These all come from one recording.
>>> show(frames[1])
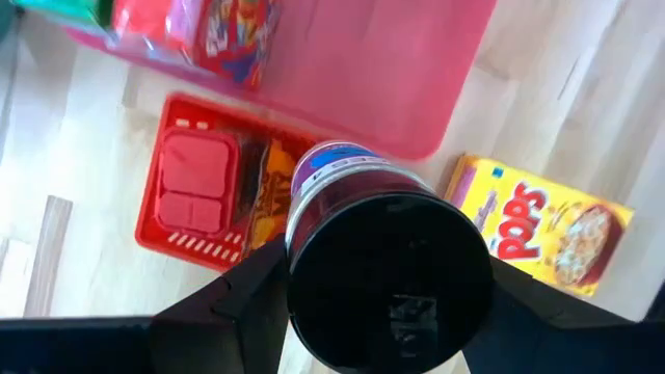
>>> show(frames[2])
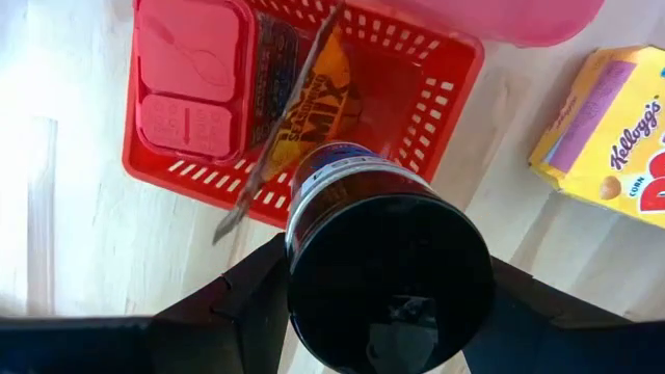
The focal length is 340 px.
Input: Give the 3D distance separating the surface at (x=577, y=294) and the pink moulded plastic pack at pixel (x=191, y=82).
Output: 27 centimetres.
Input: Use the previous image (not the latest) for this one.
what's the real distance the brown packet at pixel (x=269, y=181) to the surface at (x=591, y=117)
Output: 26 centimetres.
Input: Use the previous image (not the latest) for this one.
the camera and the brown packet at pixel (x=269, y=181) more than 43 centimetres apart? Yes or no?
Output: No.
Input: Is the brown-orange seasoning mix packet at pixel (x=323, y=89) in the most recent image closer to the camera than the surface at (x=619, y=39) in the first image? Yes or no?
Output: Yes.
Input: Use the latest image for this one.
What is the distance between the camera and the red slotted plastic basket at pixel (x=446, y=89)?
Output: 16 centimetres.
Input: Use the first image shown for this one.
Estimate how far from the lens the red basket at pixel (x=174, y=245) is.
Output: 24 centimetres.
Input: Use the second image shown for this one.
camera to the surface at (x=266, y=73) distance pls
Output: 14 centimetres.
